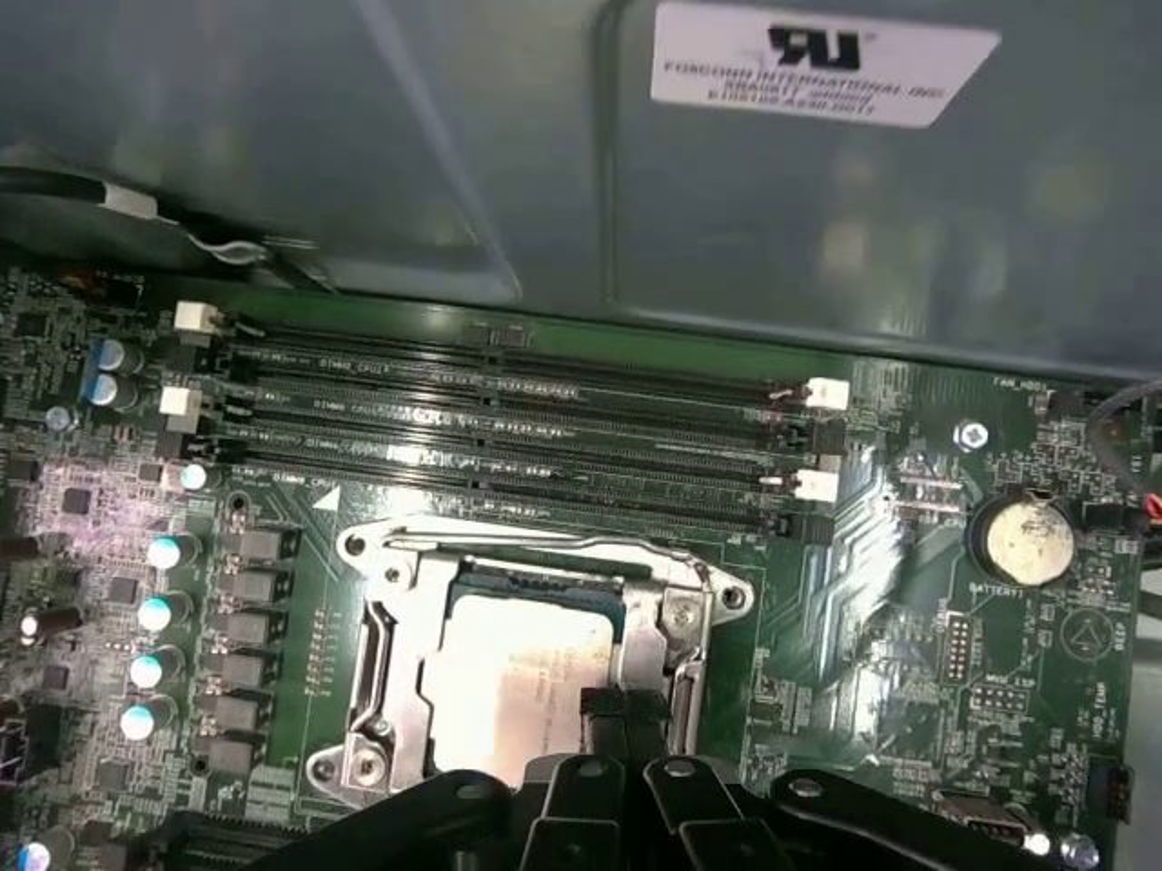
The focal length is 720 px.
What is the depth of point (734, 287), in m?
0.148
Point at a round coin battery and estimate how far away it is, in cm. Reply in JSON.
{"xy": [1021, 539], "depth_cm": 16.9}
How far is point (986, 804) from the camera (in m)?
0.170
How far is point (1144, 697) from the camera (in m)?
0.185
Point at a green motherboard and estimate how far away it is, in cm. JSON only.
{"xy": [872, 599], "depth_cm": 17.6}
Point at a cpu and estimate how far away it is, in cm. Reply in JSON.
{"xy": [518, 681], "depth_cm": 17.1}
